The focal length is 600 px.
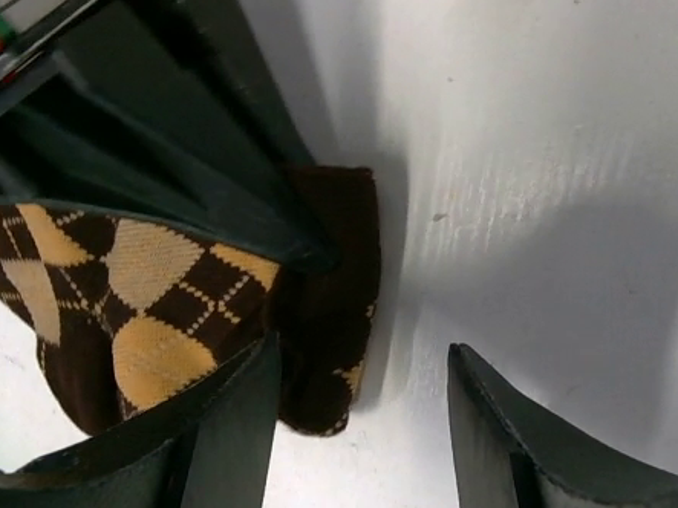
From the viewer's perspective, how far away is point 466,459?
0.374ft

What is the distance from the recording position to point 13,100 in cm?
13.3

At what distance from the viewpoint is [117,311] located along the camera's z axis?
21.5 cm

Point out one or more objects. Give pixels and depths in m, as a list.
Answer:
- argyle sock (129, 294): 0.210 m

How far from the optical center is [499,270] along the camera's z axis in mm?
158

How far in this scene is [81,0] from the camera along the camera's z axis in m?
0.122

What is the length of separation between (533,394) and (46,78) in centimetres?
13.6

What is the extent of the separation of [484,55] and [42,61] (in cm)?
10.1

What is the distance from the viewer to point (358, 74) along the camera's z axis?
175mm

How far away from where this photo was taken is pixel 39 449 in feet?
1.011

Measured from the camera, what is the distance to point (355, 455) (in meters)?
0.194

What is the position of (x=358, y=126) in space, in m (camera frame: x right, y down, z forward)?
(0.006, -0.037, 0.177)

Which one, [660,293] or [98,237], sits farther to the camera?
[98,237]

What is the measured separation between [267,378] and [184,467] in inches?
2.03

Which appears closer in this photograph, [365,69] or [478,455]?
[478,455]

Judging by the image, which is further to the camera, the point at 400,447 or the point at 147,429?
the point at 400,447

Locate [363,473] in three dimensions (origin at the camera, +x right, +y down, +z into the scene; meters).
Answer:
(0.008, 0.072, 0.193)
